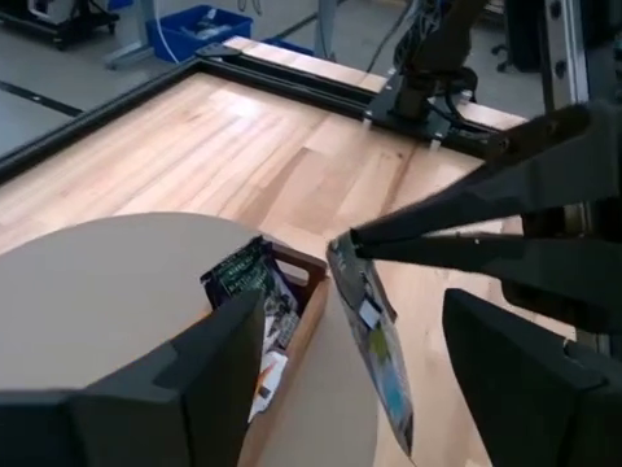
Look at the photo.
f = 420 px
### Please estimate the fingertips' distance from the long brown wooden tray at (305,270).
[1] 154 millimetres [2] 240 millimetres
[2]

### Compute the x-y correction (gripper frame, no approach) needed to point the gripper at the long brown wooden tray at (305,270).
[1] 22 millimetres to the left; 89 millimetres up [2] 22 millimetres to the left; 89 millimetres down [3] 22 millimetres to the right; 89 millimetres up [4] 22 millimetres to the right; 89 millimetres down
[2]

